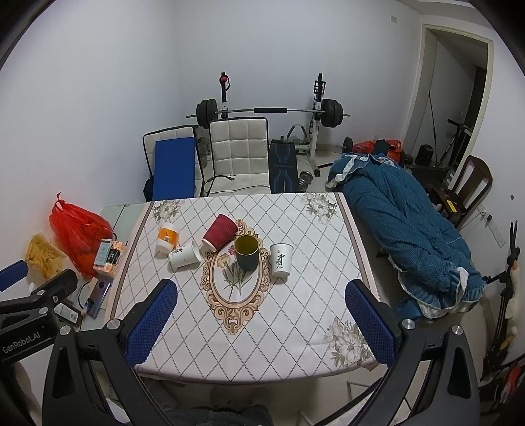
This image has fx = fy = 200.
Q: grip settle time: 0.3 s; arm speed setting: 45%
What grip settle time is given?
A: The grip settle time is 0.3 s.
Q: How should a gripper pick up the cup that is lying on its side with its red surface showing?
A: Close the jaws gently around its sides so it doesn't roll away or get crushed.
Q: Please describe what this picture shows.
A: Robot grippers frame a room with several cups on a patterned table, a barbell on a rack behind it and bedding piled to the right.
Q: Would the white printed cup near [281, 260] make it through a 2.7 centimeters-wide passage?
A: No
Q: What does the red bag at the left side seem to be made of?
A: It seems to be made of thin plastic.
